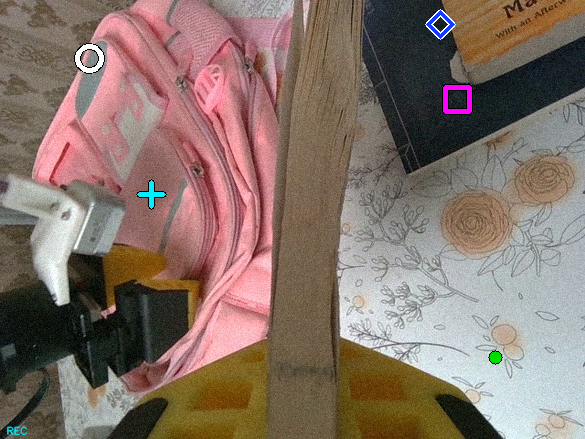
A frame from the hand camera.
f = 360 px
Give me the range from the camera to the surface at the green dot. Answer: Depth: 201 millimeters.
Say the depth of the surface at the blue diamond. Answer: The camera is 219 millimeters from the surface at the blue diamond.
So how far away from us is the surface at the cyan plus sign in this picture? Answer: I'd say 346 millimeters.
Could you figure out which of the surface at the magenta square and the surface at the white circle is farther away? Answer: The surface at the white circle, it's more distant.
